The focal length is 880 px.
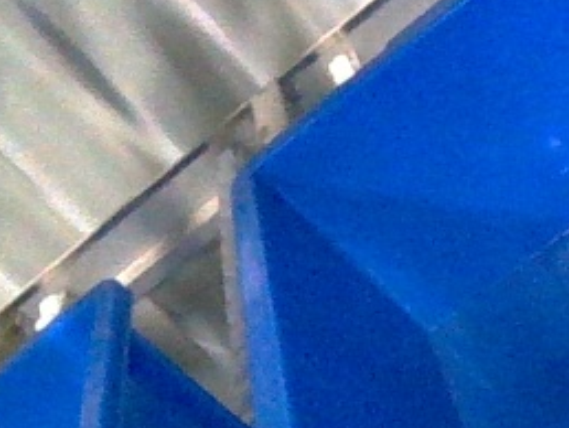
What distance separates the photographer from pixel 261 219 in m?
0.515

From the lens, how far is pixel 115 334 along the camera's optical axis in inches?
22.04

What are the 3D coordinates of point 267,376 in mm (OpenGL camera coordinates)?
(-7, -73, -392)

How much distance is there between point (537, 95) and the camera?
1.780ft

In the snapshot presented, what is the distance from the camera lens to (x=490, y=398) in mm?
533

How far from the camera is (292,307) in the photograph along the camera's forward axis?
45.2cm

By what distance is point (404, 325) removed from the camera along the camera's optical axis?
577mm

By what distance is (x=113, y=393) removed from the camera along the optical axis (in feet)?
1.669

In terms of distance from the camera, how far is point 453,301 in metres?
0.606

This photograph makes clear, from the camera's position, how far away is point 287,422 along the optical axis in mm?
360

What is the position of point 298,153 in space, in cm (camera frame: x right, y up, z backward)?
(1.0, 3.7, -55.7)

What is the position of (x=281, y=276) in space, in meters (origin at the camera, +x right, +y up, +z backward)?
(-0.001, -0.034, -0.471)
